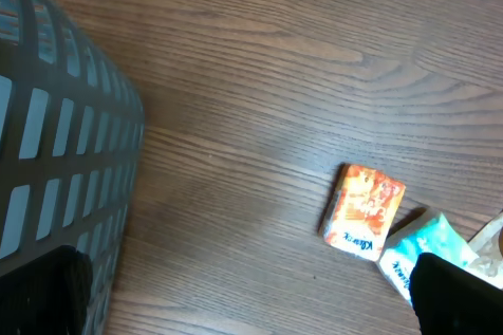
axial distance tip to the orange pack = 18.5 cm
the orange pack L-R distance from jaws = 10.9 cm right
